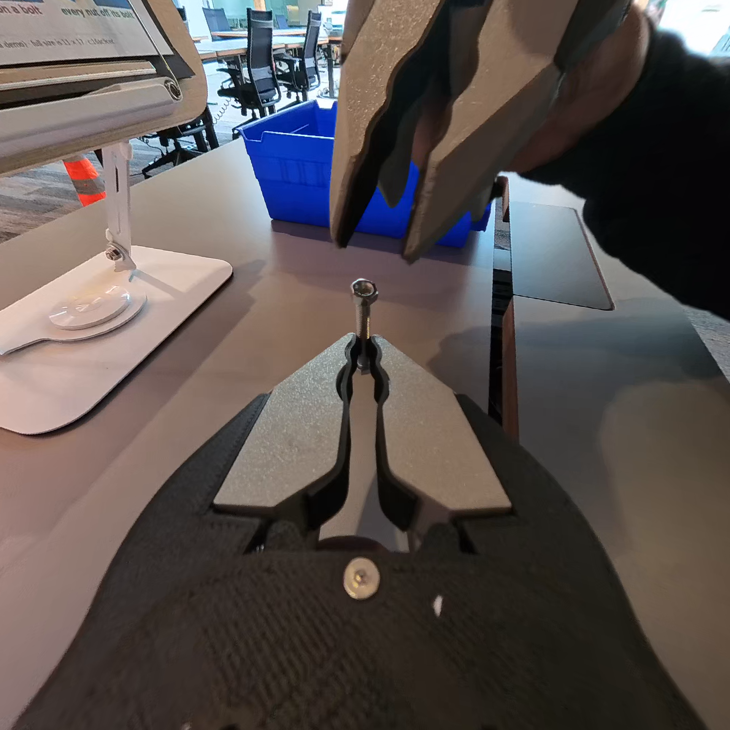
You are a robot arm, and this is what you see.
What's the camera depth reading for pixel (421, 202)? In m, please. 0.089 metres
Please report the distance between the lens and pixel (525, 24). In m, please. 0.089 metres
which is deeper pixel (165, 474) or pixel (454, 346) Pixel (454, 346)
